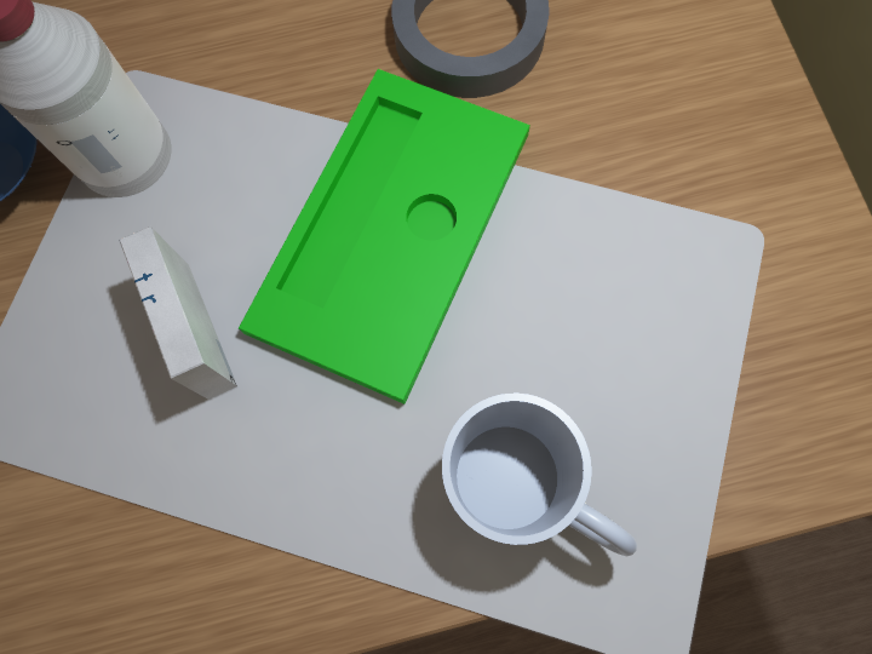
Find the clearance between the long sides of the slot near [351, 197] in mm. 33
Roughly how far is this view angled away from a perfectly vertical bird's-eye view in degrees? 16
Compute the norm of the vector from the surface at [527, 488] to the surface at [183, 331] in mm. 210
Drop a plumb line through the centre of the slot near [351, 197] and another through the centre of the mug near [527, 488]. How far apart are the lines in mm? 198
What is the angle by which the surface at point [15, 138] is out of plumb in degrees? 42
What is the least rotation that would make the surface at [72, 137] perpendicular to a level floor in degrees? 0
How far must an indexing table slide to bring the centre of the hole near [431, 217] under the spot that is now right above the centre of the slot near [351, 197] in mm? 53
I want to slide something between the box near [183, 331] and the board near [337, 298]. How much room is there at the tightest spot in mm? 15
